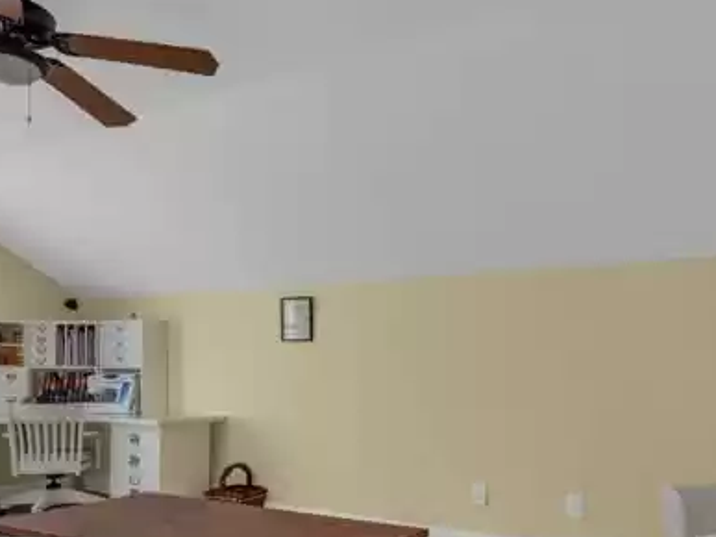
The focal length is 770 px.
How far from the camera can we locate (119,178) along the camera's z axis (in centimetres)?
469

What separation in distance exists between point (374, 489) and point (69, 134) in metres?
2.75

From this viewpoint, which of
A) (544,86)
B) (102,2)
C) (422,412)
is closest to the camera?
(102,2)

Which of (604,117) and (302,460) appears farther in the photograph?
(302,460)

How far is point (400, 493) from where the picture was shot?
4641 millimetres

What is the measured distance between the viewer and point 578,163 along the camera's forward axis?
3.54 meters

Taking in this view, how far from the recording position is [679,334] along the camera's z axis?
384 centimetres

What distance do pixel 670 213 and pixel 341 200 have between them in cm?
167

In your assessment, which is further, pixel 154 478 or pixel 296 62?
pixel 154 478

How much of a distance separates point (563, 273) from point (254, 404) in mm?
2348

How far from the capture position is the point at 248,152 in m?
4.09

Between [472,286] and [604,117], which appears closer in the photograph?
[604,117]

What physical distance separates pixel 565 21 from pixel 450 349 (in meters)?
2.16

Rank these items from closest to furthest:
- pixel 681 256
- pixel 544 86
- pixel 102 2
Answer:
pixel 102 2 < pixel 544 86 < pixel 681 256

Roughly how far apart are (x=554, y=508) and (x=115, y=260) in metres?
3.46

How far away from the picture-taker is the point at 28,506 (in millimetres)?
5485

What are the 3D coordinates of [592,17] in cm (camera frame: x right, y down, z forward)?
(84, -89, 280)

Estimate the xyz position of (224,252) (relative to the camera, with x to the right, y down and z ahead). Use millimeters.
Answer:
(-871, -97, 5078)

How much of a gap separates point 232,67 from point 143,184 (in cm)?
160

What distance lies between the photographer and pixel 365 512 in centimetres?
478

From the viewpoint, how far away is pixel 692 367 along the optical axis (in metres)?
3.79

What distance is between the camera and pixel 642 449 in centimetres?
388

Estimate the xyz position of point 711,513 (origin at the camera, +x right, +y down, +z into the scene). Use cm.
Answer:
(134, 93, 290)
